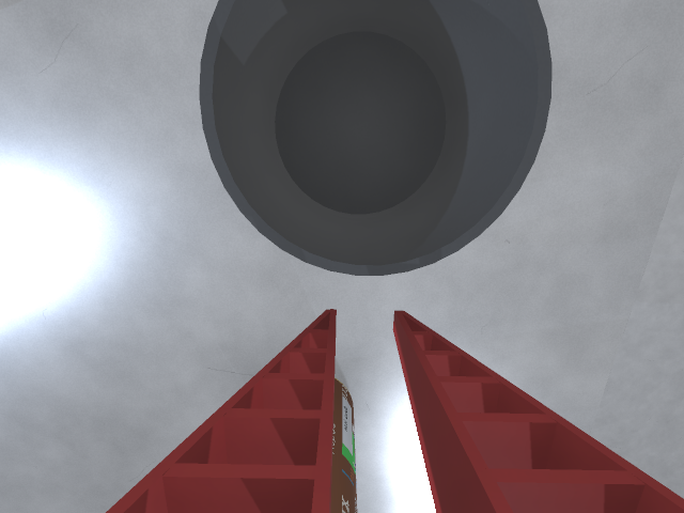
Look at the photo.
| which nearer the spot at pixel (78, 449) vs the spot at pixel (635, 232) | The spot at pixel (635, 232). |
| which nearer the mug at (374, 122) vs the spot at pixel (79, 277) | The mug at (374, 122). |
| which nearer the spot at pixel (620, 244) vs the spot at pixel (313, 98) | The spot at pixel (313, 98). |
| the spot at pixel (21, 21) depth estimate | 139 millimetres. |
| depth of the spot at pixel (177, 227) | 165 millimetres. |
